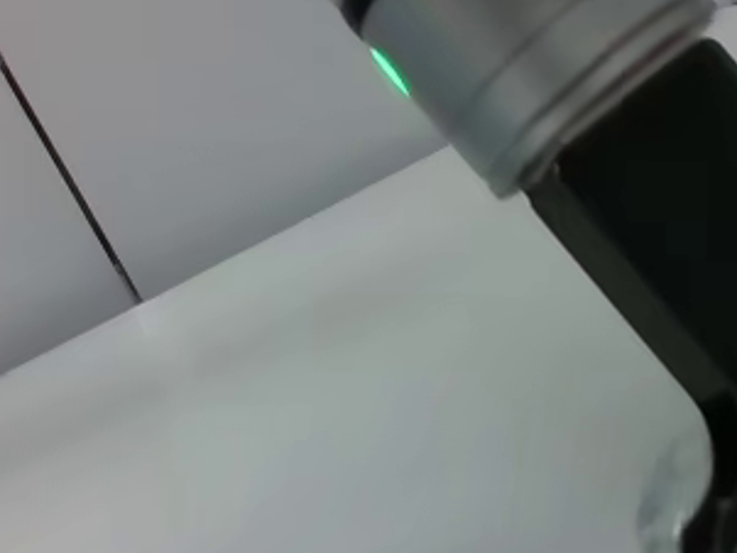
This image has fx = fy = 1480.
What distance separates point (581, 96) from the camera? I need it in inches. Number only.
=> 10.7
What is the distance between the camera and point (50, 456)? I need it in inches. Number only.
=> 28.0
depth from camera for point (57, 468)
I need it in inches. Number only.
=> 27.4
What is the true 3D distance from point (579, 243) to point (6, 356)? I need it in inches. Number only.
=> 24.3
